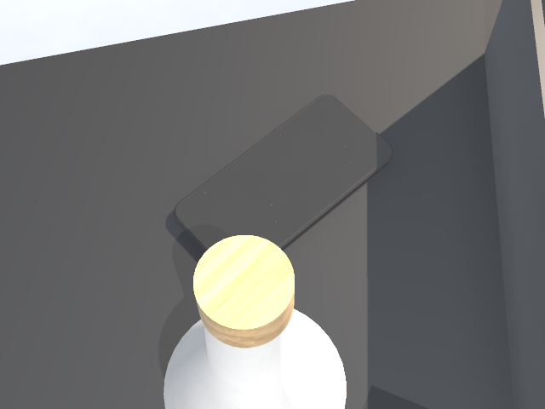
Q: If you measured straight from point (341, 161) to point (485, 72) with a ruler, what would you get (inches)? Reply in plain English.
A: roughly 5.6 in
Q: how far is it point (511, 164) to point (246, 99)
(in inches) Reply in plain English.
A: Approximately 8.0 in.
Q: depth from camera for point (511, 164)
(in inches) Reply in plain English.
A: Maybe 22.1 in.
